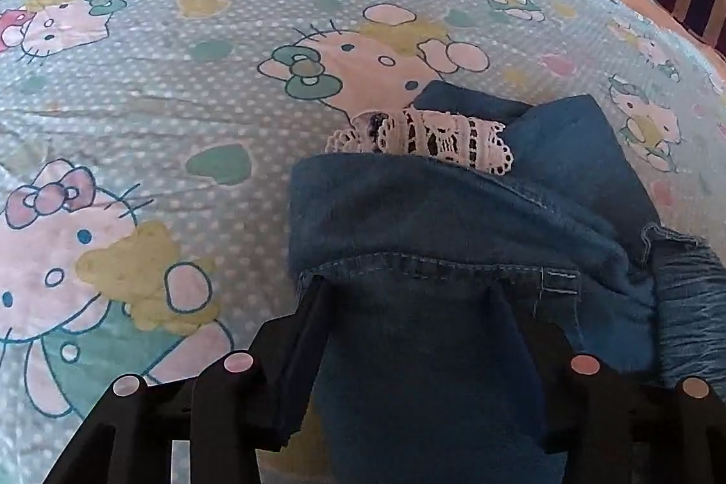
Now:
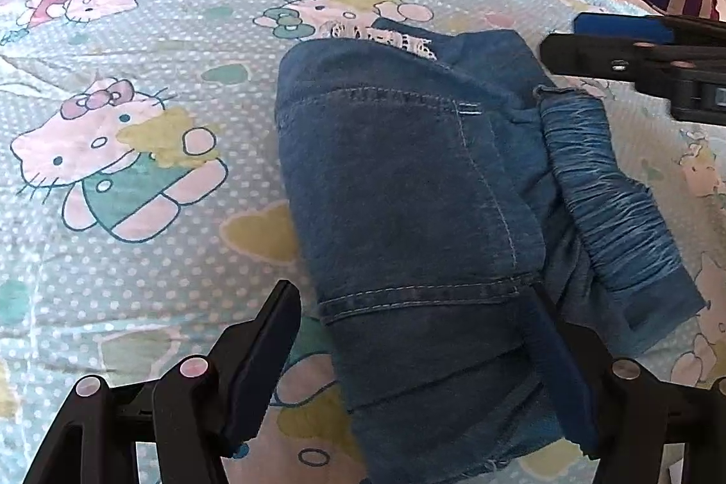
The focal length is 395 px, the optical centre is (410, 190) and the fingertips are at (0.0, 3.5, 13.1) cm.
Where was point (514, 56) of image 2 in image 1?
[603, 150]
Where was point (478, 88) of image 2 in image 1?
[575, 239]
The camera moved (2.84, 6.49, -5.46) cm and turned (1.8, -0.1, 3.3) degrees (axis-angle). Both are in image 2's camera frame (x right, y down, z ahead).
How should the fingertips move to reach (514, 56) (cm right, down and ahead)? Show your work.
Same point in image 1: (603, 150)
Lens distortion: noticeable, but triangulation still works here
With the camera's turn undone = (603, 150) rotated by (-1.8, 0.1, -3.3) degrees = (601, 151)
Disparity in y = 151 - 56 = 95 px
Pixels from centre = 151 - 190 = -39 px
Depth = (focal length * move down - pixels from centre * move ahead) / disparity = (395 * 6.49 - (-39) * (-5.46)) / 95 = (2563.55 - 212.94) / 95 = 2350.61 / 95 = 24.7 cm
Right of the camera ~ 7.0 cm
Down from the camera ~ -9.0 cm
From the fingertips = (right, down, depth) - fingertips = (7.0, -9.0, 24.7) - (0.0, 3.5, 13.1) = (7.0, -12.5, 11.6) cm
Would closing now pinch that exact spot? no
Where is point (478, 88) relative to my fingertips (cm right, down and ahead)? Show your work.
Same point in image 1: (575, 239)
Lens distortion: small
With the camera's turn undone = (575, 239) rotated by (-1.8, 0.1, -3.3) degrees = (579, 242)
Disparity in y = 242 - 88 = 154 px
Pixels from centre = 242 - 190 = 52 px
Depth = (focal length * move down - pixels from centre * move ahead) / disparity = (395 * 6.49 - 52 * (-5.46)) / 154 = (2563.55 - (-283.92)) / 154 = 2847.47 / 154 = 18.5 cm
Right of the camera ~ 3.3 cm
Down from the camera ~ -4.9 cm
From the fingertips = (right, down, depth) - fingertips = (3.3, -4.9, 18.5) - (0.0, 3.5, 13.1) = (3.3, -8.4, 5.4) cm
Would closing now pinch that exact spot? no
